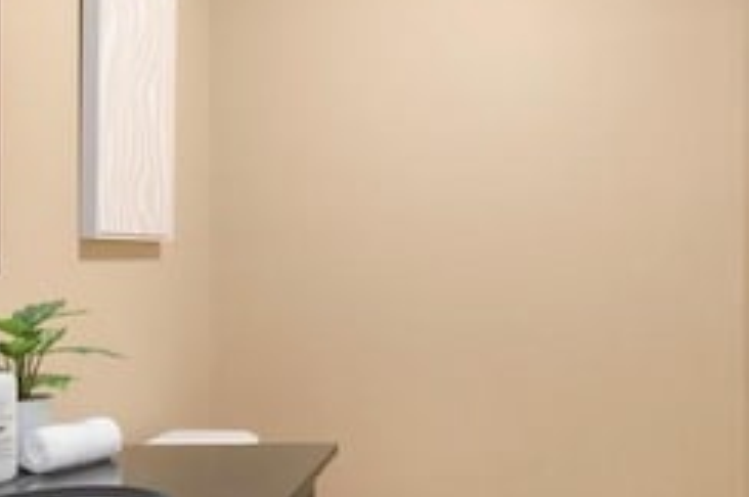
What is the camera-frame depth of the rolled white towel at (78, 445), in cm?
156.7
